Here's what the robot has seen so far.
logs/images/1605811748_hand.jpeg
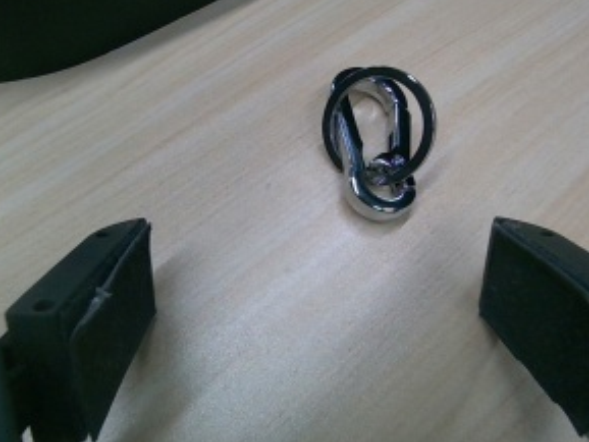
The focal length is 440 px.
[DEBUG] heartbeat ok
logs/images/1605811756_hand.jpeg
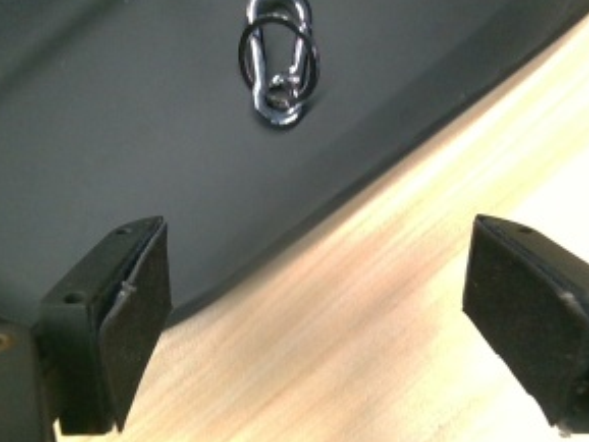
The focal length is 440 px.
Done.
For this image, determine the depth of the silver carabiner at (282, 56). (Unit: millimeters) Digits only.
158

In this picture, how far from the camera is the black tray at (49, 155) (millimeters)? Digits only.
152

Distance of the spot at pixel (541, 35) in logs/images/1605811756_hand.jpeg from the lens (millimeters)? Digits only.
165

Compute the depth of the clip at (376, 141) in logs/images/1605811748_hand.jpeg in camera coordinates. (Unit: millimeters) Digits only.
129

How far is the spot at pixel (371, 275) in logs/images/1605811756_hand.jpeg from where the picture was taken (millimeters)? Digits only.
159

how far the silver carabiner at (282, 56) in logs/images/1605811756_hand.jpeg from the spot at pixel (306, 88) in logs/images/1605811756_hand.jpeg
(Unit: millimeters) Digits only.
15

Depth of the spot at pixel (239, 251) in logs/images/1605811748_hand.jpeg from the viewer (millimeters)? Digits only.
110

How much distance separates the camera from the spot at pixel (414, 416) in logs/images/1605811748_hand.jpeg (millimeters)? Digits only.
94

